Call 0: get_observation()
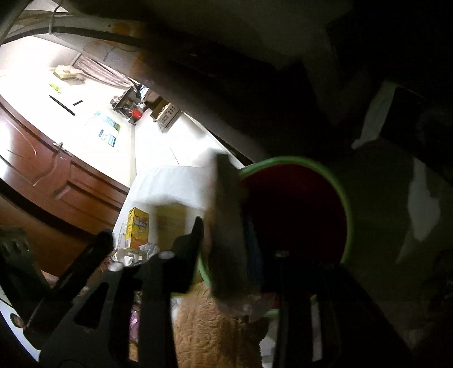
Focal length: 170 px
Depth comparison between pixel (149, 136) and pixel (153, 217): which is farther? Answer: pixel (149, 136)
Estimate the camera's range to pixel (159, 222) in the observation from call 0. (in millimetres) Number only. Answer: 435
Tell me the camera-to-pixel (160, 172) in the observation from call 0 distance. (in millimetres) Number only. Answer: 560
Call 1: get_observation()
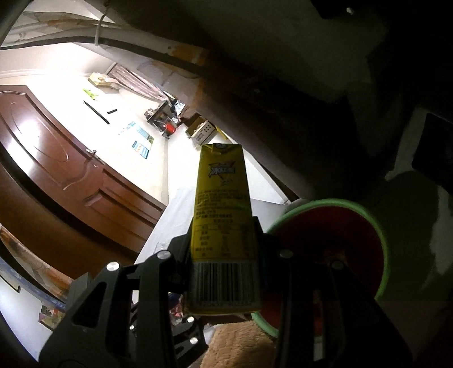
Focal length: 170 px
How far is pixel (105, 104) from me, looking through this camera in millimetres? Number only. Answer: 2259
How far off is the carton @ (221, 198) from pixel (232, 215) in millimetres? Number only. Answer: 13
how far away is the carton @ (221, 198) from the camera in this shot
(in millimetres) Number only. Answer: 102
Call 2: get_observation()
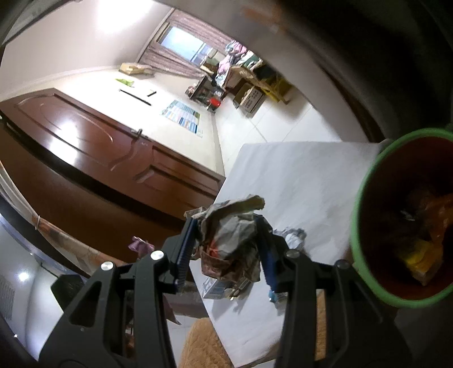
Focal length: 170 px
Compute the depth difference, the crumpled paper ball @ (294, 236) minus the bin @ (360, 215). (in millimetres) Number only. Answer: 73
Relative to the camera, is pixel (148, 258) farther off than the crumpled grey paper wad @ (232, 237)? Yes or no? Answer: no
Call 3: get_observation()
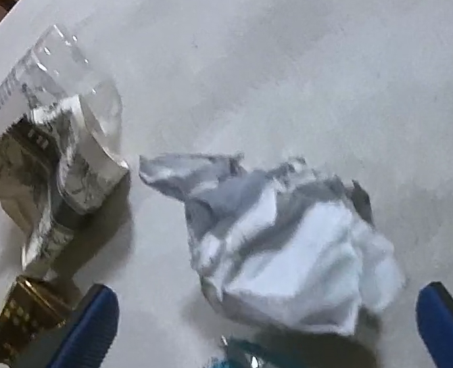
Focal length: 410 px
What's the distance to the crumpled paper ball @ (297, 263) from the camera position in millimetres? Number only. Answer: 113
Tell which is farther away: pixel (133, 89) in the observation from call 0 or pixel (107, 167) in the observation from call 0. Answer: pixel (133, 89) in the observation from call 0
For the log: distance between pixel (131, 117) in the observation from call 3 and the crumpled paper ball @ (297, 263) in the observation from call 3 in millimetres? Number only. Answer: 153
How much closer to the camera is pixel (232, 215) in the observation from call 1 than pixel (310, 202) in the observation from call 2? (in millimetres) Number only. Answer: 205
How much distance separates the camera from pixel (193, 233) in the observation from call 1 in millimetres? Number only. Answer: 91
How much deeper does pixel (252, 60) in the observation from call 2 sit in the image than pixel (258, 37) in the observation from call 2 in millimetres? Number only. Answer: 1145
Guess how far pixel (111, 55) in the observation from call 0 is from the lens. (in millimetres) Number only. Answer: 160
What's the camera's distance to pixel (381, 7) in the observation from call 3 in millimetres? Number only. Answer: 183
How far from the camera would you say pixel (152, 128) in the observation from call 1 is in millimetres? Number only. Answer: 3562
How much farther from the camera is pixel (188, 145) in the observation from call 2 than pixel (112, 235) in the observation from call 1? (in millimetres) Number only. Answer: 1128
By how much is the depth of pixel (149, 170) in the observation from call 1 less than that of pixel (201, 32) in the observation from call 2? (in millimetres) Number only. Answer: 943
